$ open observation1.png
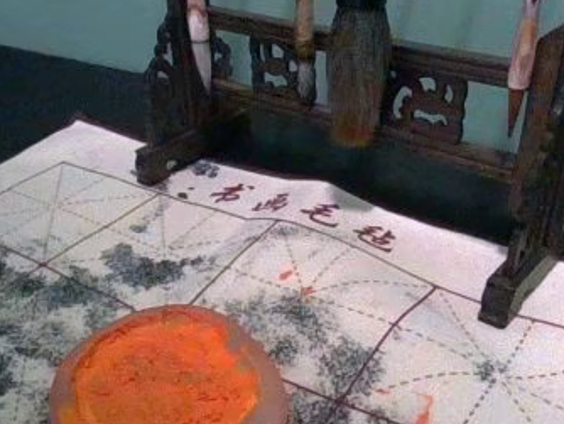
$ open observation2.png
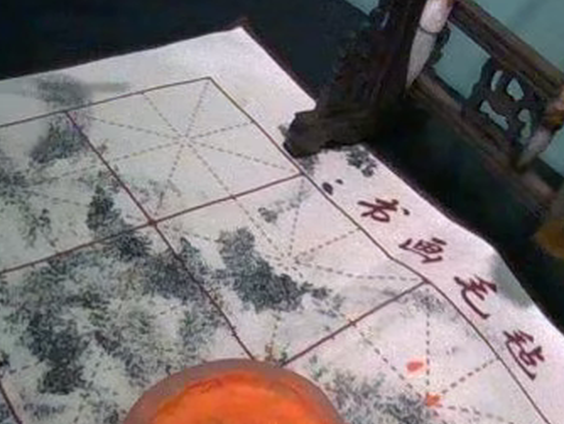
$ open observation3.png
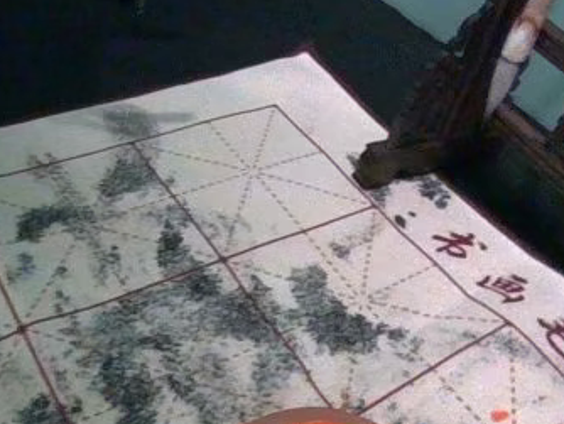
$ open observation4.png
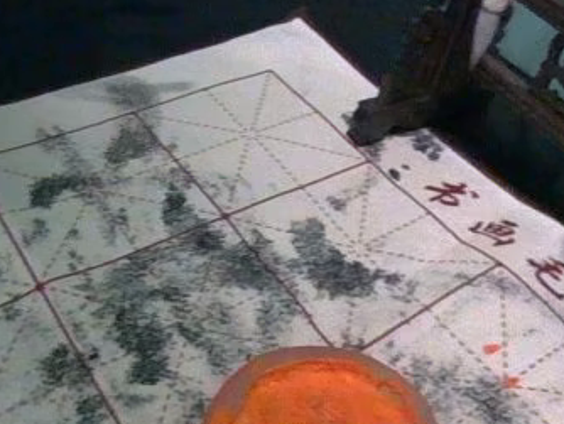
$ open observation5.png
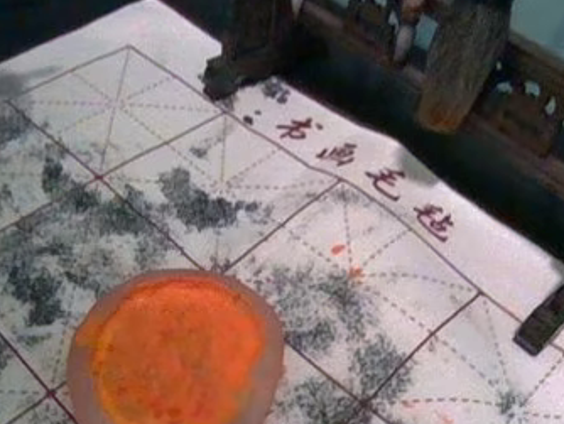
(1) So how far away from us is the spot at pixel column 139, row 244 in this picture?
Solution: 0.350 m.
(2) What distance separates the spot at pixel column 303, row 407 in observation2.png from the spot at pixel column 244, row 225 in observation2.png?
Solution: 0.118 m.
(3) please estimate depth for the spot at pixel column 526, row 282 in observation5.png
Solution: 0.350 m.
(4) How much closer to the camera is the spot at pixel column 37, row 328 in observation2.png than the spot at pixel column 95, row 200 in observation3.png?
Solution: 0.066 m.
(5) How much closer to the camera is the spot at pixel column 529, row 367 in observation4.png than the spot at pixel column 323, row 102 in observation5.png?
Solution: 0.159 m.
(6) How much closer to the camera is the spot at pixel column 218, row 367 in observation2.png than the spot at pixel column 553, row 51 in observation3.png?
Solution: 0.058 m.
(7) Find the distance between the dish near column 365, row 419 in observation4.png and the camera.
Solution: 0.251 m.
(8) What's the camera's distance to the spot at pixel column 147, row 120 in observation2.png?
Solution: 0.390 m.
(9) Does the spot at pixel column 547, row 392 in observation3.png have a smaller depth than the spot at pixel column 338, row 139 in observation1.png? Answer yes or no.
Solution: Yes.
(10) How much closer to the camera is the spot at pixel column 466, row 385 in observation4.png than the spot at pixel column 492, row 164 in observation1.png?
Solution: 0.050 m.
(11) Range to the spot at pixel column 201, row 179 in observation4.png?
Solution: 0.360 m.
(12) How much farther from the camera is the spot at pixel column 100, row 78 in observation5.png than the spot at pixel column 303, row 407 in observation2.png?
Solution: 0.199 m.
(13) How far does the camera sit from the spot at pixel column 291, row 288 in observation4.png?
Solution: 0.314 m.
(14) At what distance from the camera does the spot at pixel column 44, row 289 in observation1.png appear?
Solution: 0.358 m.
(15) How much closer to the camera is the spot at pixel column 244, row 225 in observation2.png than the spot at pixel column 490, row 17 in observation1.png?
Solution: 0.096 m.
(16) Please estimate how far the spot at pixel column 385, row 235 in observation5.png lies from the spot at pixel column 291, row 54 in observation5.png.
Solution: 0.167 m.
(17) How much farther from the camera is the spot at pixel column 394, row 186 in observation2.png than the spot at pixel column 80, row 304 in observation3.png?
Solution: 0.101 m.
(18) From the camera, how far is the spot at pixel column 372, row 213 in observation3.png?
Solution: 0.366 m.
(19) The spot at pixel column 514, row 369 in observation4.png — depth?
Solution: 0.287 m.
